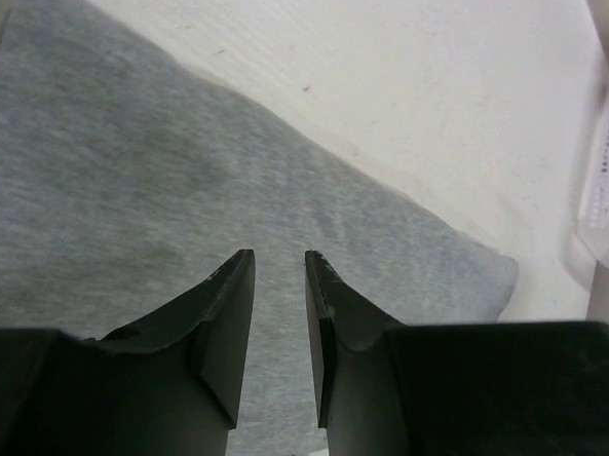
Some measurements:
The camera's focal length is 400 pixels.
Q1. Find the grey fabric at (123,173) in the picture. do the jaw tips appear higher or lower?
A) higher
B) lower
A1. B

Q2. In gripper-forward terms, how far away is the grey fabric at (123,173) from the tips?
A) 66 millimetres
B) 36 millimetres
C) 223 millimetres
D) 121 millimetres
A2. B

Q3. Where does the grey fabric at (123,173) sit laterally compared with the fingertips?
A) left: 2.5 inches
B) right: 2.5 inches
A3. A

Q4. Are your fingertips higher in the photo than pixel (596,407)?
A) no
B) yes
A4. B

